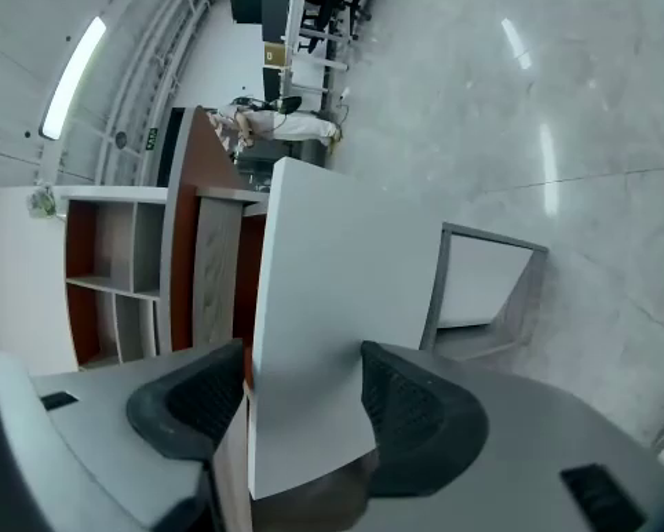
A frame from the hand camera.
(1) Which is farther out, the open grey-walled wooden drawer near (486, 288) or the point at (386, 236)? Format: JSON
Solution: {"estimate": "open grey-walled wooden drawer near (486, 288)"}
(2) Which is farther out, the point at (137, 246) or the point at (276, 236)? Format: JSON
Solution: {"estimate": "point at (137, 246)"}
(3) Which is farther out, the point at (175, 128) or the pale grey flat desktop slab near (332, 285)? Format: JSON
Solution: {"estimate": "point at (175, 128)"}
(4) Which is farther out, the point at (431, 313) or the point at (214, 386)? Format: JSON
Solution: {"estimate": "point at (431, 313)"}
